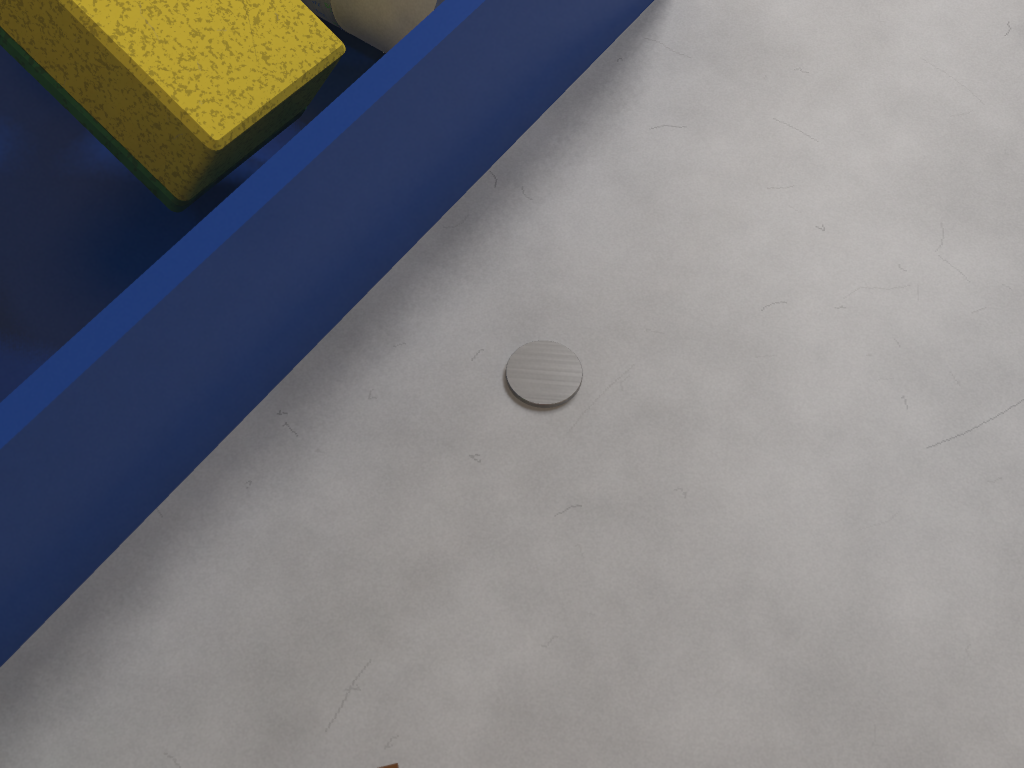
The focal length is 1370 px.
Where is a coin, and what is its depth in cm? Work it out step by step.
Position in the image: (544, 374)
Edge pixels: (506, 374), (582, 374)
Apparent span = 582 − 506 = 76 px
Actual span ≈ 2.3 cm
Distance = focal length × actual span ÷ apparent span = 1370 × 2.3 ÷ 76 = 41.5 cm
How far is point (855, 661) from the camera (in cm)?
36.6
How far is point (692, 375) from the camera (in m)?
0.414
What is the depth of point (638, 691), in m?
0.360
